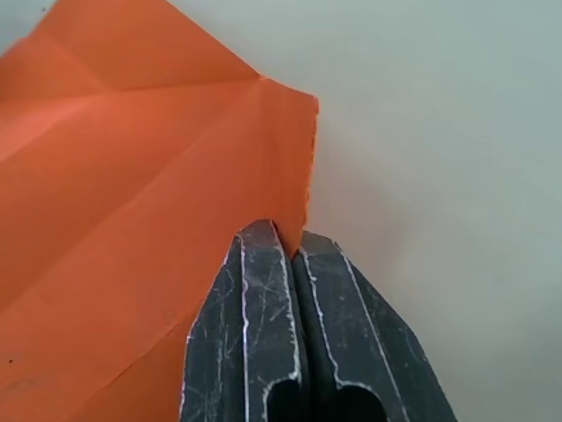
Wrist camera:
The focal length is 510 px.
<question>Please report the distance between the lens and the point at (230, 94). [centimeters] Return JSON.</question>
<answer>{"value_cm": 14.0}</answer>
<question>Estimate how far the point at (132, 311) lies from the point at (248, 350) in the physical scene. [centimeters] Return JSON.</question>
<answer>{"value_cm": 6.0}</answer>
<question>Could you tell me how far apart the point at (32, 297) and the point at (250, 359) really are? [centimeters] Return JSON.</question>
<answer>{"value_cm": 8.3}</answer>
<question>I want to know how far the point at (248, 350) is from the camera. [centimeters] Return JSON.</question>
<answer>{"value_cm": 6.3}</answer>
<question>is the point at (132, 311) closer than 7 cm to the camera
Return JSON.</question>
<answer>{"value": false}</answer>
